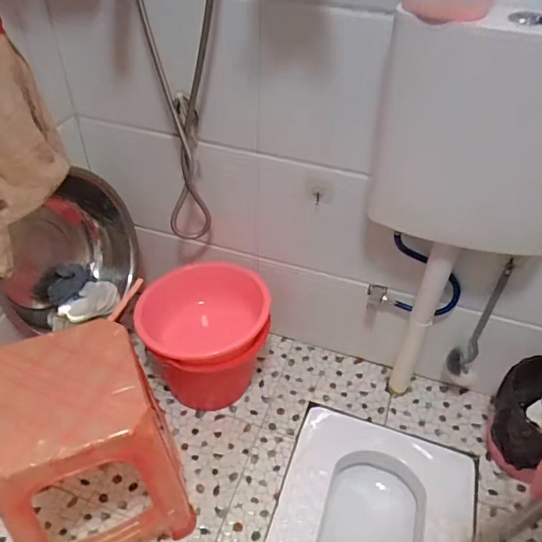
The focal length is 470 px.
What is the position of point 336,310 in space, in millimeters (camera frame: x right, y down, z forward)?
(180, 109, 1311)

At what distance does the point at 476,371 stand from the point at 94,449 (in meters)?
0.95

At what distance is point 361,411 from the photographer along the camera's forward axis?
1.26 meters

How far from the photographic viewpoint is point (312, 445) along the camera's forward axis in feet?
3.88

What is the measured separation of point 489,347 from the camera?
45.30 inches

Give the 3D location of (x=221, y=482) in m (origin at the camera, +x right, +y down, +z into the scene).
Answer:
(-0.114, 0.489, 1.098)

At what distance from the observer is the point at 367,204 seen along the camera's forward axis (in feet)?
3.68

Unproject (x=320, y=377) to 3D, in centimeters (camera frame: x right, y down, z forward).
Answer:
(13.7, 29.6, 132.2)

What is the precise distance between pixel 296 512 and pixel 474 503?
41.3cm

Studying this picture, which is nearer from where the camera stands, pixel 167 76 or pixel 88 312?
pixel 167 76

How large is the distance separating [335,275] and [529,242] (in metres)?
0.47

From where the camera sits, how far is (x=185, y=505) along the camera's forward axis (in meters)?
1.04

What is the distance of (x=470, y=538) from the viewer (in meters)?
1.04

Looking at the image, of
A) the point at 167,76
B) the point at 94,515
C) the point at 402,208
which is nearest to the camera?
the point at 167,76

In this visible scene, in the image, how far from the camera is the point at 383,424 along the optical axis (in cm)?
124.0

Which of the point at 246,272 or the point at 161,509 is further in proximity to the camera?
the point at 246,272

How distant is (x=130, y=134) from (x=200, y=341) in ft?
1.76

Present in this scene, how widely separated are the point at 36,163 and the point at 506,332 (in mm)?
1078

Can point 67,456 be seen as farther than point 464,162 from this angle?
No

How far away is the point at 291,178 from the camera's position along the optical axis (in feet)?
3.43

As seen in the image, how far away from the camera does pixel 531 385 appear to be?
3.707 feet

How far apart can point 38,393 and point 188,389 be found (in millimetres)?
509

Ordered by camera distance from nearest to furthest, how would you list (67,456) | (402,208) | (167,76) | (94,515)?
1. (67,456)
2. (167,76)
3. (94,515)
4. (402,208)
